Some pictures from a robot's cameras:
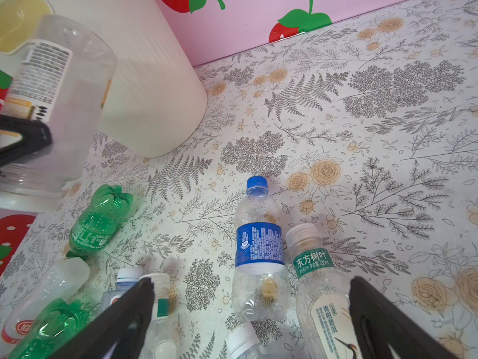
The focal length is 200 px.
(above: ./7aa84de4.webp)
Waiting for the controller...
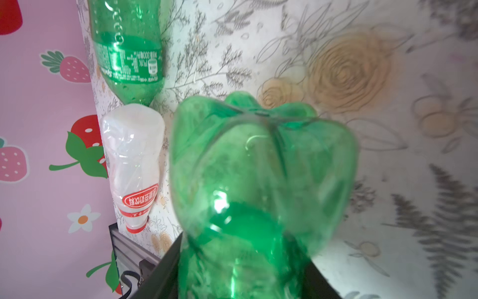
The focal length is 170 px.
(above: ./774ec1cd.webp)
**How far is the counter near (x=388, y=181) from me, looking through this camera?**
8.4 cm

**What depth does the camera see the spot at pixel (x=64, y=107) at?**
41.6 cm

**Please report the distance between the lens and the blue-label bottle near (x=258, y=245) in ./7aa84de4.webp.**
22.1 cm

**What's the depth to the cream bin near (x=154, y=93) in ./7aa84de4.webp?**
35.6 cm

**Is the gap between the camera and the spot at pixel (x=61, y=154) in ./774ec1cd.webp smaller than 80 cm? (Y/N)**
Y

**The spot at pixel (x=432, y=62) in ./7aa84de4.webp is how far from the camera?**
28.0 cm

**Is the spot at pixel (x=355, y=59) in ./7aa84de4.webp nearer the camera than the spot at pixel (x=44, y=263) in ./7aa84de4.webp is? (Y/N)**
Y

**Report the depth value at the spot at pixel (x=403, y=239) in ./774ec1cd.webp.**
8.3 cm

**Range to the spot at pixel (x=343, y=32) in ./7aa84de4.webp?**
38.8 cm

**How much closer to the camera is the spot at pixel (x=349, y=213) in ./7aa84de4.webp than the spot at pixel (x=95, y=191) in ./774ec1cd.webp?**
19.6 cm

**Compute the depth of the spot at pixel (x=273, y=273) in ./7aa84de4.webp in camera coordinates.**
21.3 cm

